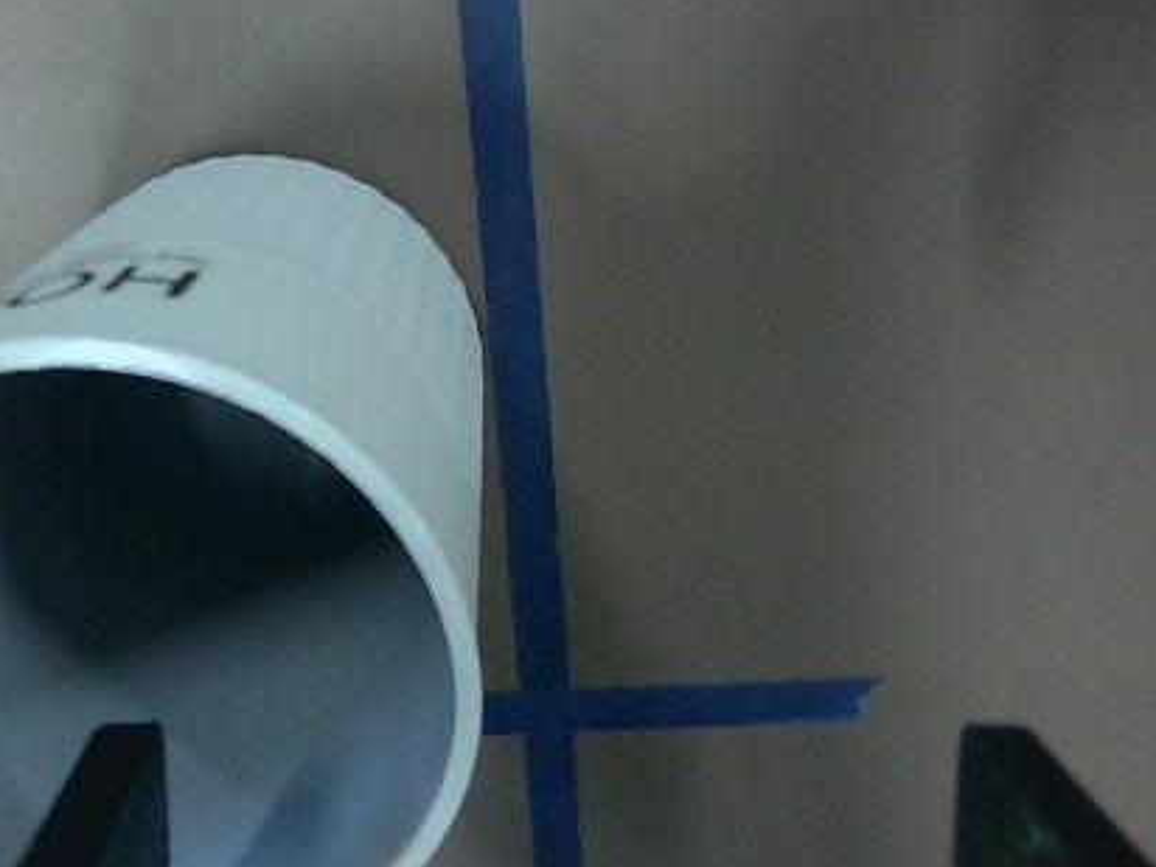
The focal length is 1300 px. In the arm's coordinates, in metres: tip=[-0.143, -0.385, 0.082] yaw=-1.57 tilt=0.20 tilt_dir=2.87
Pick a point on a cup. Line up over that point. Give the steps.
Cup: at (172, 489)
Where the gripper would land: (544, 469)
Offset right in the picture ≈ -0.069 m
Offset up in the picture ≈ -0.004 m
Picture right, in the arm's axes = (cos(yaw), sin(yaw)) = (cos(-1.57), sin(-1.57)) = (0.001, -1.000)
Picture up, in the arm's axes = (-sin(yaw), cos(yaw)) = (1.000, 0.001)
Move = offset right × picture right + offset up × picture up = -0.069 × (0.001, -1.000) + (-0.004) × (1.000, 0.001) = (-0.004, 0.069) m
New position = tip + move = (-0.143, -0.385) + (-0.004, 0.069) = (-0.147, -0.316) m
Distance to move = √((-0.004)² + 0.069²) = 0.069 m
Lined up before moving (within 0.02 m)? 0.069 ≥ 0.02, so no
